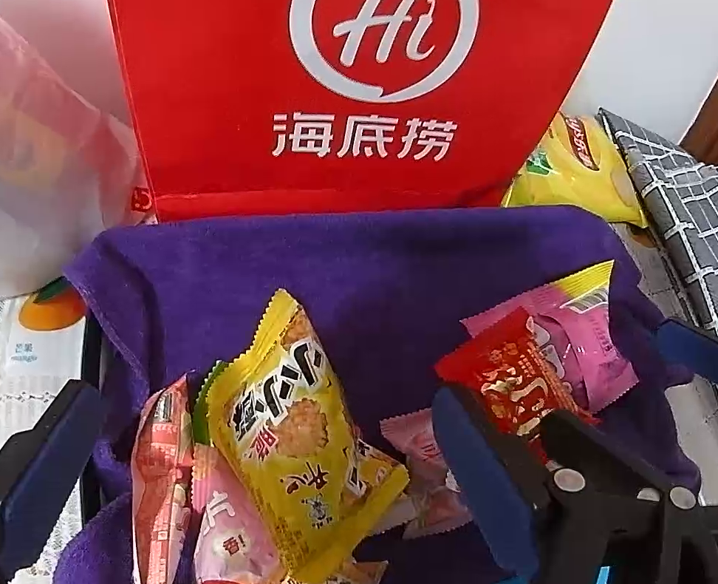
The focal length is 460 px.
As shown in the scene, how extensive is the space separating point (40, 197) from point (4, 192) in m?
0.023

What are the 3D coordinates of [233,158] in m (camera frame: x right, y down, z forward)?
(-0.061, -0.067, 0.213)

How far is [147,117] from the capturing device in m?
0.176

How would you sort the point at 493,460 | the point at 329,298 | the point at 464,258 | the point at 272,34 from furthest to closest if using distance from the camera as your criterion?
the point at 464,258 > the point at 329,298 > the point at 272,34 > the point at 493,460

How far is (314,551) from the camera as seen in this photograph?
118mm

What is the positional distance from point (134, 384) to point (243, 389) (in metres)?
0.091

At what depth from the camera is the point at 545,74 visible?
20.1cm

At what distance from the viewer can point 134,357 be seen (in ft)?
0.674

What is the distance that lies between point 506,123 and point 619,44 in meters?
0.271

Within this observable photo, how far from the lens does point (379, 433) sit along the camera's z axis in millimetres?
229

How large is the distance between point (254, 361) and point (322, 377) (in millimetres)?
27

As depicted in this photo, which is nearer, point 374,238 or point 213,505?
point 213,505

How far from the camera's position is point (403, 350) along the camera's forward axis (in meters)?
0.258

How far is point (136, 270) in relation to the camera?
0.226m

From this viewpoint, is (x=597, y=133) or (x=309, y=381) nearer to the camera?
(x=309, y=381)

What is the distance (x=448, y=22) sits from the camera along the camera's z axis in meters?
0.170

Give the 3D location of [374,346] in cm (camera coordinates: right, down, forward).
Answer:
(0.9, 3.1, 25.6)

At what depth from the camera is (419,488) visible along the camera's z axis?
20.8cm

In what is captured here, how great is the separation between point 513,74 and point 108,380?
0.251 m

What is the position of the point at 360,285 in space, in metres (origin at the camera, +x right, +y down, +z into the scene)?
(0.001, -0.004, 0.271)

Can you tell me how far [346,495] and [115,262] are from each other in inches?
6.68

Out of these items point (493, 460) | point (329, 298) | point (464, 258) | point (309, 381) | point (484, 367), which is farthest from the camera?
point (464, 258)
